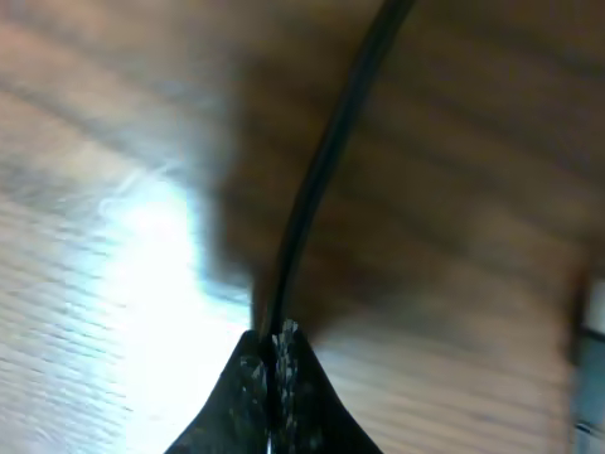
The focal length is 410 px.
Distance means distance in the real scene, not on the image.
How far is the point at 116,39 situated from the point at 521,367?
116 millimetres

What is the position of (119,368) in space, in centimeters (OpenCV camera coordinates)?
(-4.8, 3.7, 10.3)

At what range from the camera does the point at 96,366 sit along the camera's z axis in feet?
0.34

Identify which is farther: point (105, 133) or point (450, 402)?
point (450, 402)

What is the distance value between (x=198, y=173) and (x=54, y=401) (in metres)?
0.08

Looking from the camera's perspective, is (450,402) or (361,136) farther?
(450,402)

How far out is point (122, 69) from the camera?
0.256ft

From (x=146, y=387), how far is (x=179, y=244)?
44 millimetres

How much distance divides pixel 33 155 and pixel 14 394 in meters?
0.07

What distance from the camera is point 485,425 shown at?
0.360ft

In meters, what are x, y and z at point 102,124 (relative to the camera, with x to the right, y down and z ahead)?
(-0.042, -0.021, 0.082)

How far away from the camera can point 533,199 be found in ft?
0.29

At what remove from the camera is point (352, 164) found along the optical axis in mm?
86

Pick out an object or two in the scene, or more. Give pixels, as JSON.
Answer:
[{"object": "thin black cable", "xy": [324, 164]}]

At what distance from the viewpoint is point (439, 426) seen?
0.11 meters

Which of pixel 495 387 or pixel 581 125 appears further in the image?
pixel 495 387

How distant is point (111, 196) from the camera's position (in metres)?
0.09

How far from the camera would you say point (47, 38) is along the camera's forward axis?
0.08 meters
